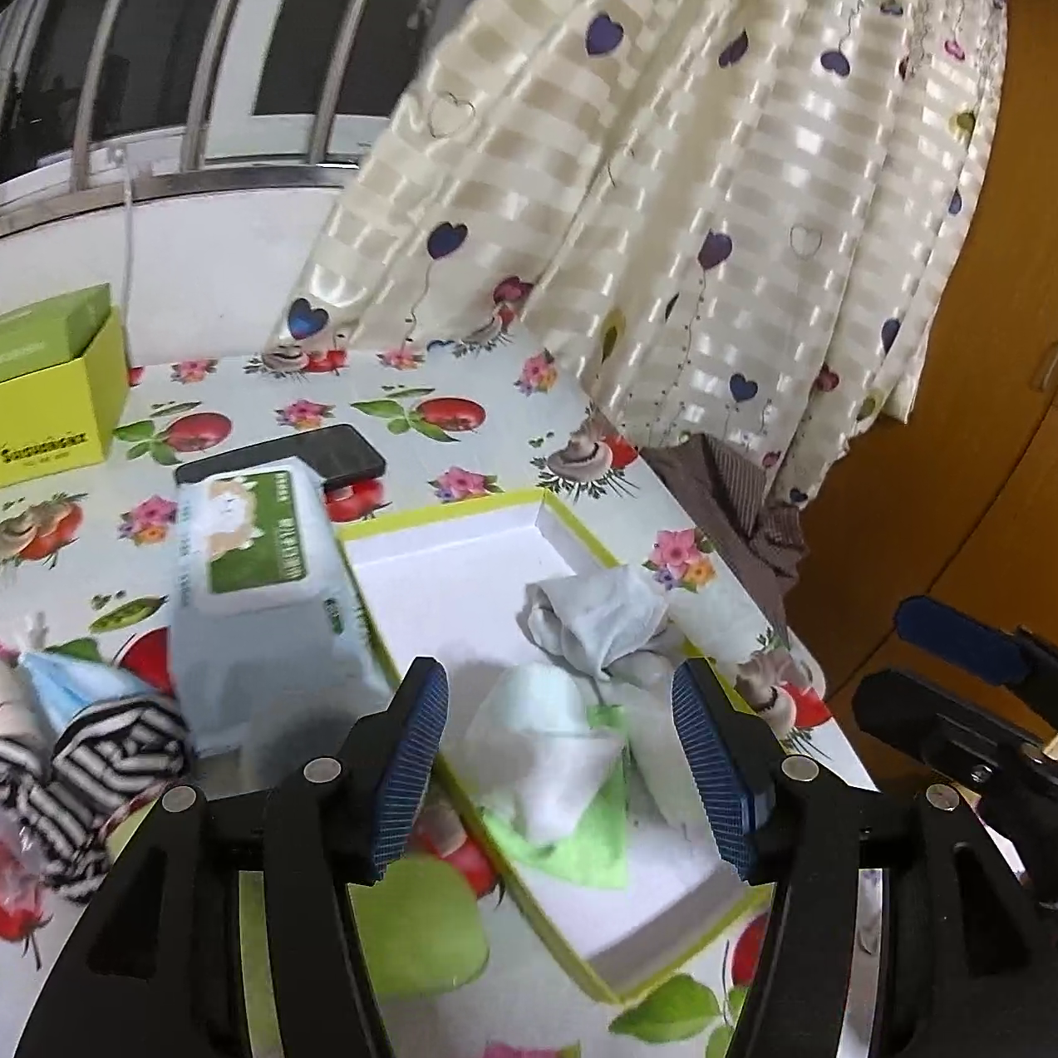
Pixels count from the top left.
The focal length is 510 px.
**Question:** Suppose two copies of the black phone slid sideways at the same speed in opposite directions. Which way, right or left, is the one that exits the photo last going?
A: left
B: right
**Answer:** B

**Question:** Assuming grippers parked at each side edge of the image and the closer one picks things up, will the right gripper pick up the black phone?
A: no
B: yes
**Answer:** A

